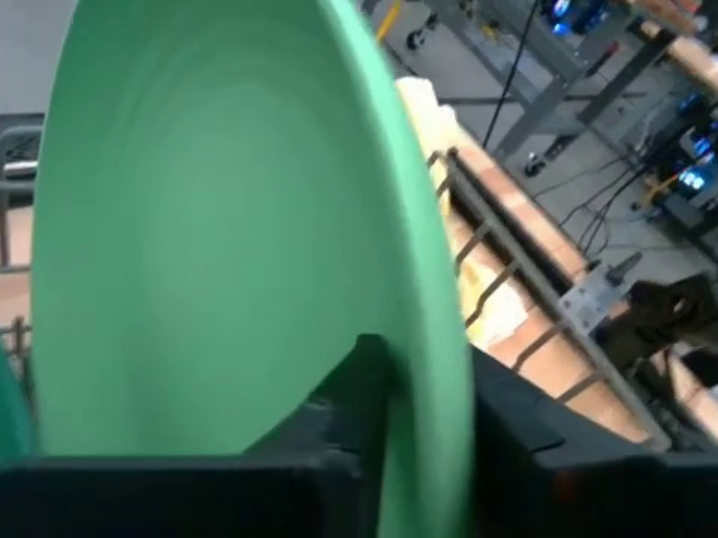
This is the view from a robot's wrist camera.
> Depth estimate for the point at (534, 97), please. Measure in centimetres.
210.5
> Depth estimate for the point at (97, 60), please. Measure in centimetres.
18.6
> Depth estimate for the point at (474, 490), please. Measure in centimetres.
7.4
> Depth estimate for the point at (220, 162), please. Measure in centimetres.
16.0
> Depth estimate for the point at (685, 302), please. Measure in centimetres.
47.1
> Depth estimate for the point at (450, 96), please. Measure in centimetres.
270.9
